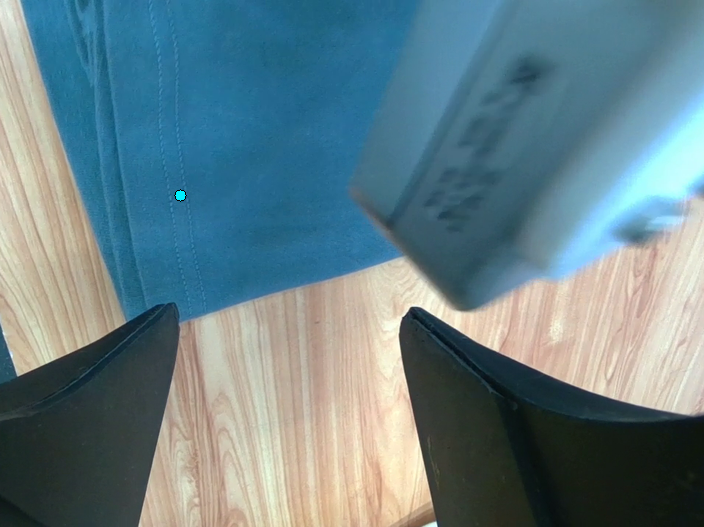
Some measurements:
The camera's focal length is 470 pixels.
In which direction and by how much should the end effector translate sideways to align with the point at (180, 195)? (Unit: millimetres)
40 millimetres left
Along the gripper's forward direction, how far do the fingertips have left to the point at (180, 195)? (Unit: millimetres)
49 millimetres
